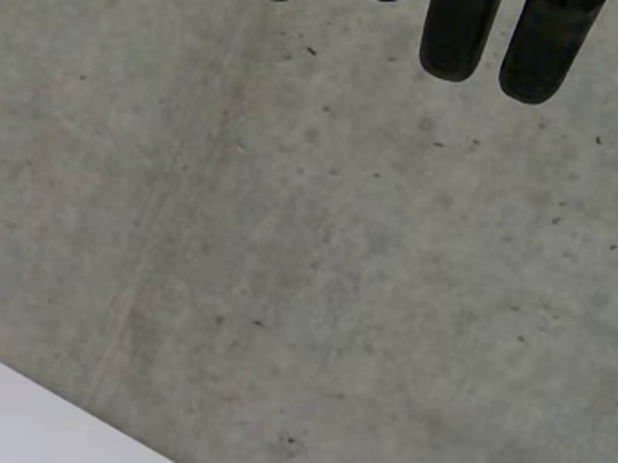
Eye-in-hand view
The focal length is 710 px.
### The point at (x=213, y=104) closer than 50 inches to the lens?
(A) No
(B) Yes
(B)

### Distance of the point at (x=440, y=263) from camera < 60 inches?
(A) No
(B) Yes
(B)

### Tell me the distance from the viewpoint to the point at (x=11, y=251).
(A) 56.0 inches
(B) 28.7 inches
(B)

### Say the depth of the point at (x=438, y=272).
(A) 45.8 inches
(B) 25.6 inches
(B)

### Estimate the camera's range to the point at (x=217, y=304).
(A) 106.6 inches
(B) 27.1 inches
(C) 53.7 inches
(B)

### What's the camera's distance to the point at (x=529, y=301)?
(A) 37.4 inches
(B) 16.8 inches
(C) 25.0 inches
(D) 11.2 inches
(C)

